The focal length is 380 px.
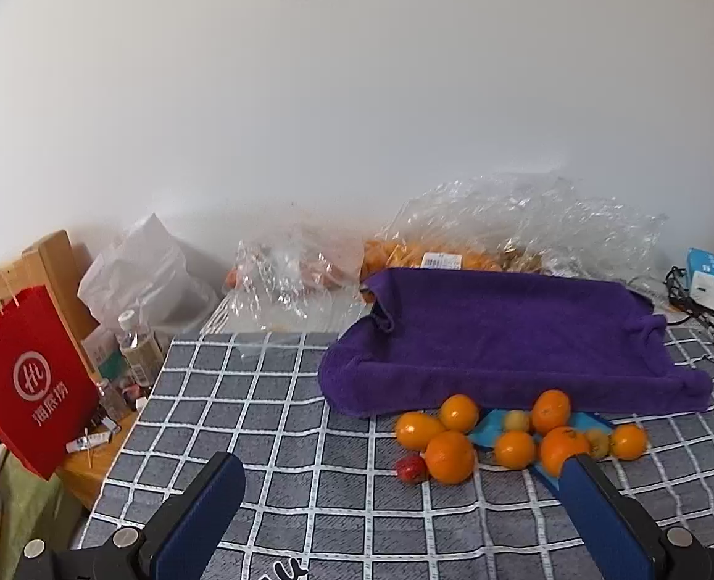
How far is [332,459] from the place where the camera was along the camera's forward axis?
0.280 meters

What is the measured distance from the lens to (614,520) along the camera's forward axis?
5.9 centimetres

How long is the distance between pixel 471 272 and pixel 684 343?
30.7 centimetres

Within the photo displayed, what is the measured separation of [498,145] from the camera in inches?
21.30

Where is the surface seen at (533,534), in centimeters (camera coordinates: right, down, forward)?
(11.8, 16.4, 19.8)

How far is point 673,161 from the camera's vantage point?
0.478m

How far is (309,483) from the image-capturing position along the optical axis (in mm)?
263

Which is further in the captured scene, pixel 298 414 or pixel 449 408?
pixel 298 414

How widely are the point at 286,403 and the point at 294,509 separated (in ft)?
0.392

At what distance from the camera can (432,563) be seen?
193mm

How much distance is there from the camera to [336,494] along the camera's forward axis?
251 millimetres

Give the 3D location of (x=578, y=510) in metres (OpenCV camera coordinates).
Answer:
(0.060, 0.059, 0.078)

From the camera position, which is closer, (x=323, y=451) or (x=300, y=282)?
(x=323, y=451)

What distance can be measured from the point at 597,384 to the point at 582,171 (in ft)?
1.357

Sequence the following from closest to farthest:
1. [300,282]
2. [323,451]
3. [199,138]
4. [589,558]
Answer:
[589,558]
[323,451]
[300,282]
[199,138]

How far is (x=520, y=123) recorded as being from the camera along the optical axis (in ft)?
1.703

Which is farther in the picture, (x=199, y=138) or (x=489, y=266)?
(x=199, y=138)

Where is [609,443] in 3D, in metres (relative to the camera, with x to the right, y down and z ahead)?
(0.207, 0.122, 0.243)

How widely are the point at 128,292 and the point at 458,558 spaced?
583 mm

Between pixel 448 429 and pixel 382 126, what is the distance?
1.518ft

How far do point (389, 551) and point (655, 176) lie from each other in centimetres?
70.1

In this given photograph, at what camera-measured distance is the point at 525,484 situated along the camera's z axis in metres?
0.239

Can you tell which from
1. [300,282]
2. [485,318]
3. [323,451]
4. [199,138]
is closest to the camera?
[323,451]
